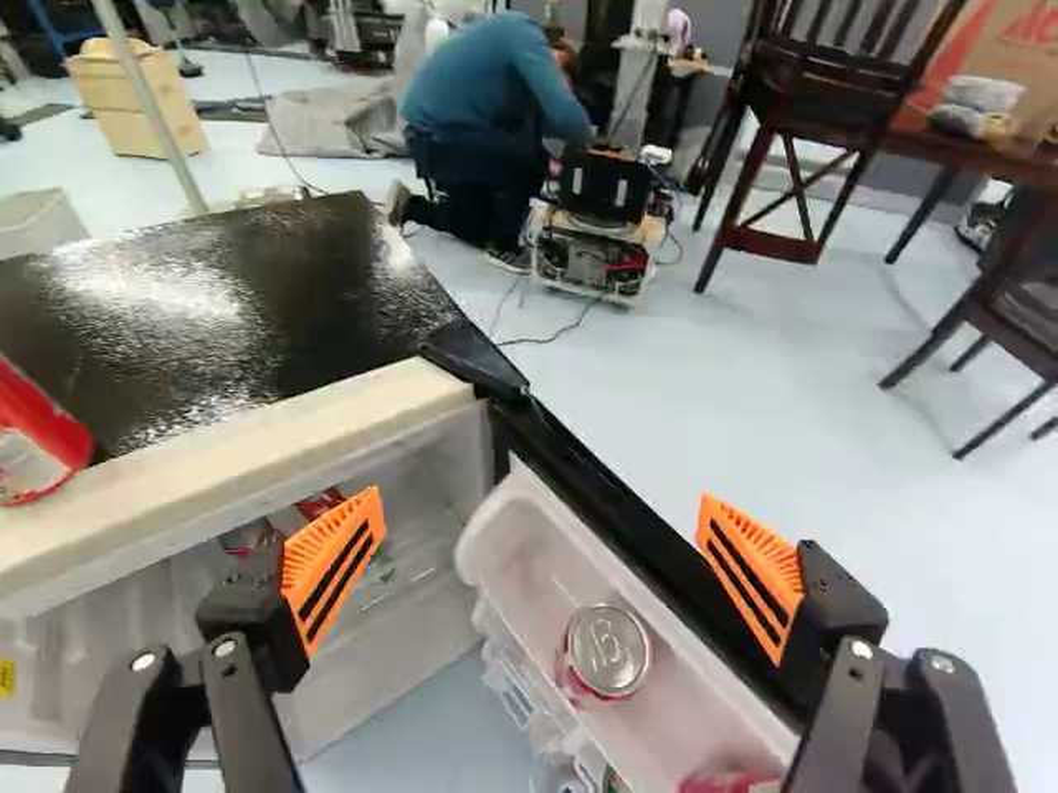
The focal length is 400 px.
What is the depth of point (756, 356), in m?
1.631
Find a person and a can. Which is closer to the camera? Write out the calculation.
Person: at (488, 124), depth: about 150.1 cm
Can: at (607, 653), depth: about 25.0 cm
Depths: 25.0 < 150.1
Closer: can
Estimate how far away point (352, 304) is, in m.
0.353
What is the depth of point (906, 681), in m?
0.099
